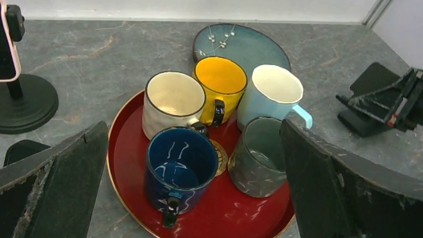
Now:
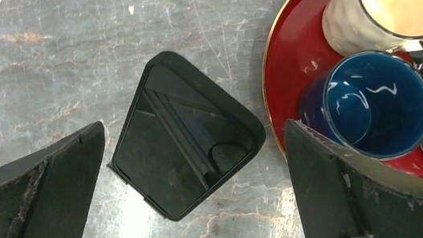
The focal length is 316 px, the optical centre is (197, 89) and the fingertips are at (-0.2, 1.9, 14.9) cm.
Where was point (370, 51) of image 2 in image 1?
[166, 130]
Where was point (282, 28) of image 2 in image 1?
[117, 143]
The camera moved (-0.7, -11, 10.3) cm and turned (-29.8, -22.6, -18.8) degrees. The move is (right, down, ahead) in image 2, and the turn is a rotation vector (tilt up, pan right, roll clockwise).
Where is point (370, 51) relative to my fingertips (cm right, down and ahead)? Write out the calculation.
Same point in image 1: (166, 130)
Lens distortion: small
Corrected for the turn = (166, 130) rotated by (29.8, 22.6, 18.8) degrees = (314, -33)
Disparity in y = -33 - 51 = -84 px
Pixels from centre = -33 - 89 = -122 px
Depth = (focal length · move down - pixels from centre · move ahead) / disparity = (316 · (-11) - (-122) · 10.3) / (-84) = (-3476 - (-1256.6)) / (-84) = -2219.4 / (-84) = 26.4 cm
Right of the camera = (x - centre x) · depth / focal length = (370 - 197) · 26.4 / 316 = 14.5 cm
Down from the camera = (y - centre y) · depth / focal length = (51 - 89) · 26.4 / 316 = -3.2 cm
Offset = (right, down, depth) - fingertips = (14.5, -3.2, 26.4) - (-0.2, 1.9, 14.9) = (14.7, -5.1, 11.5) cm
If I closed now, would that point be between the fingertips? no
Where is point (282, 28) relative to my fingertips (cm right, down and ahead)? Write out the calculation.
Same point in image 1: (117, 143)
Lens distortion: small
Corrected for the turn = (117, 143) rotated by (29.8, 22.6, 18.8) degrees = (258, -34)
Disparity in y = -34 - 28 = -62 px
Pixels from centre = -34 - 89 = -123 px
Depth = (focal length · move down - pixels from centre · move ahead) / disparity = (316 · (-11) - (-123) · 10.3) / (-62) = (-3476 - (-1266.9)) / (-62) = -2209.1 / (-62) = 35.6 cm
Right of the camera = (x - centre x) · depth / focal length = (282 - 197) · 35.6 / 316 = 9.6 cm
Down from the camera = (y - centre y) · depth / focal length = (28 - 89) · 35.6 / 316 = -6.9 cm
Offset = (right, down, depth) - fingertips = (9.6, -6.9, 35.6) - (-0.2, 1.9, 14.9) = (9.8, -8.8, 20.7) cm
If I closed now, would that point be between the fingertips? no
